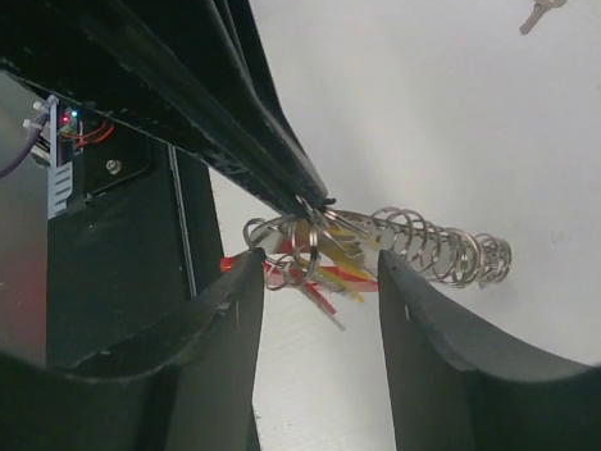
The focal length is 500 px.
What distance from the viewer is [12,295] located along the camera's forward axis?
45.7cm

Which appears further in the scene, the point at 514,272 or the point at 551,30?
the point at 551,30

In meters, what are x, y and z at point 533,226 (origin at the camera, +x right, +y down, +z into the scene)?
(0.154, 0.000, 0.323)

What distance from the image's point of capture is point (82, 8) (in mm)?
93

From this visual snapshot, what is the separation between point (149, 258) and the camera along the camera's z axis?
16.48 inches

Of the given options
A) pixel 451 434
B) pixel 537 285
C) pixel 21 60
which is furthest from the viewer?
pixel 537 285

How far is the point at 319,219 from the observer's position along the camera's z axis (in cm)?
14.9

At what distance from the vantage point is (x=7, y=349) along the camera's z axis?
0.43m

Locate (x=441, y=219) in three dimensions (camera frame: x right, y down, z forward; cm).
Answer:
(9.9, -0.4, 34.7)

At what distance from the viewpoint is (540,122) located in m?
0.35

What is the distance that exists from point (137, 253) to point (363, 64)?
0.25 metres

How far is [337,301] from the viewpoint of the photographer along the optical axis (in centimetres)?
35.1

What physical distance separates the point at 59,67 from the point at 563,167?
12.76 inches

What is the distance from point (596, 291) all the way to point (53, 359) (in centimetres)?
40.3

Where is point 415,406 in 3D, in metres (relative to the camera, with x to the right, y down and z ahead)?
(0.020, 0.031, 0.086)

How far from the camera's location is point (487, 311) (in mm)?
313

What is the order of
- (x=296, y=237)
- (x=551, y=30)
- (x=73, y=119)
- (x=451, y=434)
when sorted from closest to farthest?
(x=451, y=434), (x=296, y=237), (x=551, y=30), (x=73, y=119)

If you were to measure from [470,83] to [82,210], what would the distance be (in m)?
0.35

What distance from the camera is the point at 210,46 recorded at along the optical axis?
0.348 feet

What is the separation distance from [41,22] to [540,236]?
308 millimetres

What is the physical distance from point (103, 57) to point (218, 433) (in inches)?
2.92

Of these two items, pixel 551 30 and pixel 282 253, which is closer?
pixel 282 253

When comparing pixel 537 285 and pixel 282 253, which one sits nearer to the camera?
pixel 282 253
